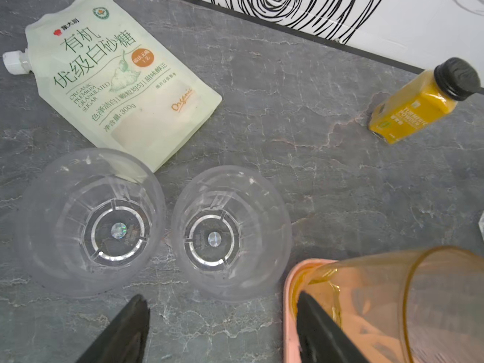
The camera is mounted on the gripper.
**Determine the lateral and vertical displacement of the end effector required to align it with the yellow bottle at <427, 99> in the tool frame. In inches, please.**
The sideways and vertical offset from the gripper's axis to the yellow bottle at <427, 99> is 8.9 inches to the right and 1.1 inches up.

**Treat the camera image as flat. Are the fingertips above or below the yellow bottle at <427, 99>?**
The fingertips appear below the yellow bottle at <427, 99> in the camera image.

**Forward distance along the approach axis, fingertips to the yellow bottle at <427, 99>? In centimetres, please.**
Still 20.5 centimetres.

